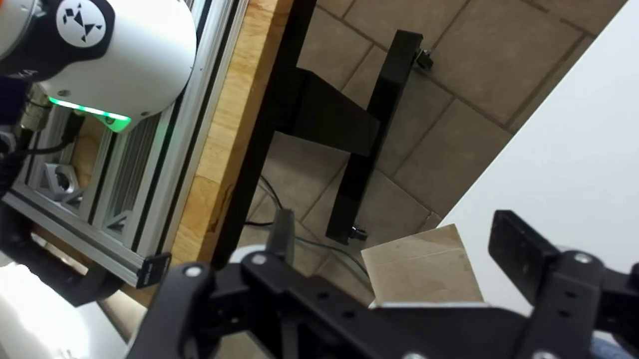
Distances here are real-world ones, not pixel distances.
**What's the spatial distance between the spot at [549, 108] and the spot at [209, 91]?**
14 in

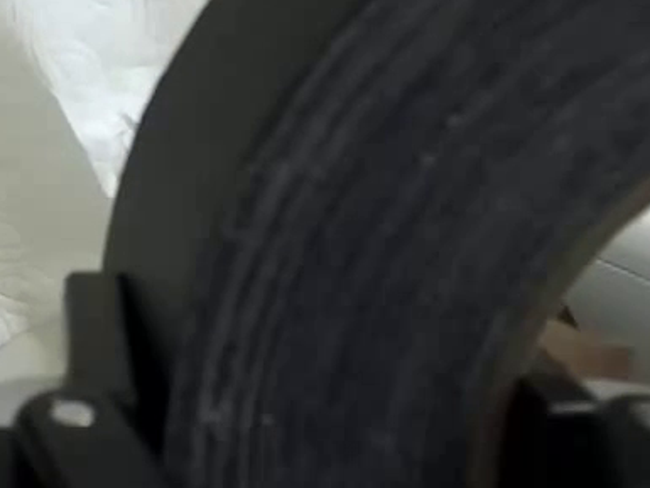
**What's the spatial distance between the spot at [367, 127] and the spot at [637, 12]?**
1 in

